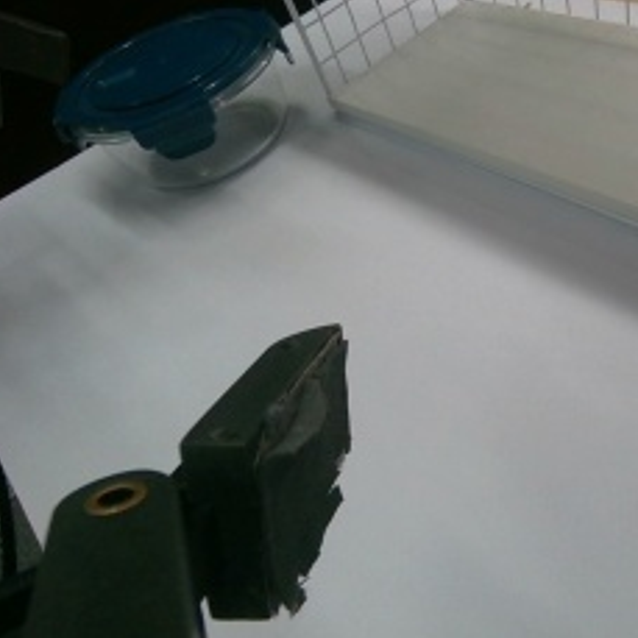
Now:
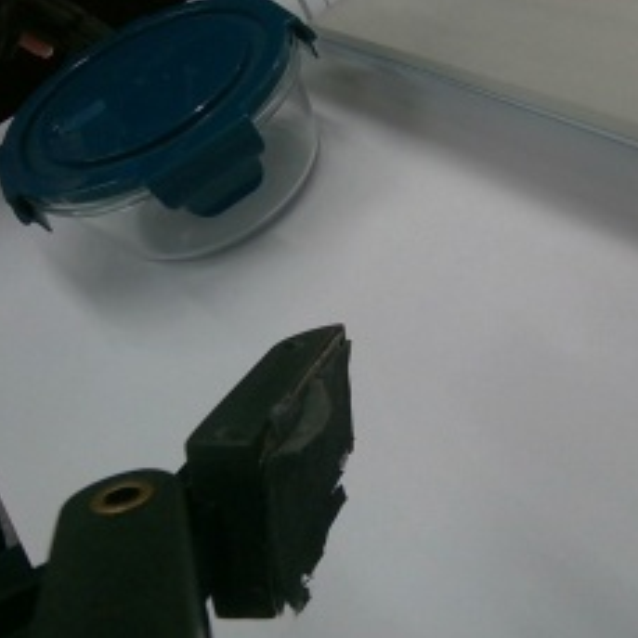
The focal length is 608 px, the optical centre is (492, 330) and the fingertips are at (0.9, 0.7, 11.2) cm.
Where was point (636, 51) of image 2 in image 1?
[619, 135]
